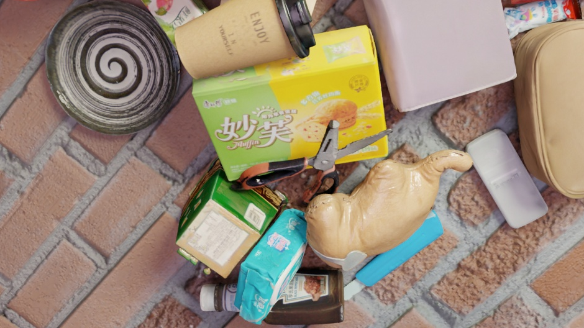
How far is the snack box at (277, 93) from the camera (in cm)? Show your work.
Edge pixels: (209, 137), (380, 71)
Physical size ≈ 21.9 cm
Apparent size = √((380 − 209)² + (137 − 71)²) = 183 px
Focal length ≈ 570 px
Depth = focal length × physical size ÷ apparent size = 570 × 21.9 ÷ 183 = 68.2 cm
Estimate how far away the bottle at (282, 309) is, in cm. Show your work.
Edge pixels: (199, 299), (344, 295)
Physical size ≈ 19.8 cm
Apparent size = √((344 − 199)² + (299 − 295)²) = 145 px
Depth = focal length × physical size ÷ apparent size = 570 × 19.8 ÷ 145 = 77.8 cm
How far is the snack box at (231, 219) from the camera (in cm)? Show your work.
Edge pixels: (266, 186), (207, 267)
Physical size ≈ 13.1 cm
Apparent size = √((266 − 207)² + (267 − 186)²) = 100 px
Depth = focal length × physical size ÷ apparent size = 570 × 13.1 ÷ 100 = 74.7 cm
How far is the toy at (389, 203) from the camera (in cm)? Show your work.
Edge pixels: (309, 245), (471, 157)
Physical size ≈ 23.4 cm
Apparent size = √((471 − 309)² + (245 − 157)²) = 184 px
Depth = focal length × physical size ÷ apparent size = 570 × 23.4 ÷ 184 = 72.5 cm
